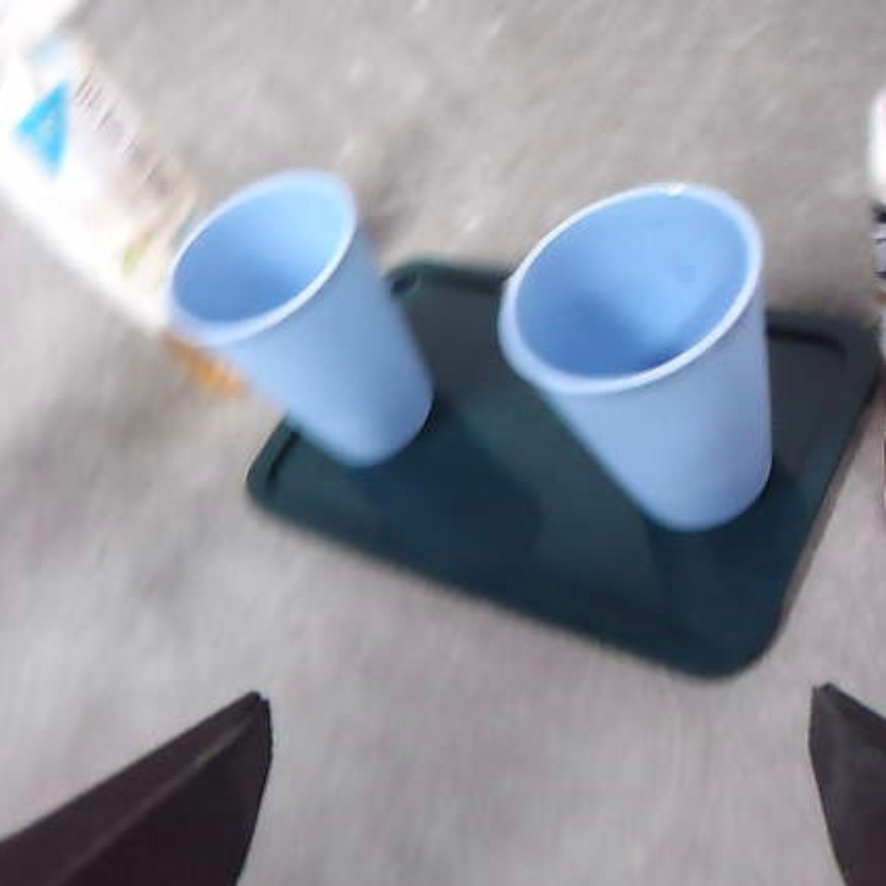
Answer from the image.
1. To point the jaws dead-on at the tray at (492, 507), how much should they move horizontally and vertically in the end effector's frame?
left by 21 mm, down by 78 mm
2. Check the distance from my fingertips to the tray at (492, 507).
281 mm
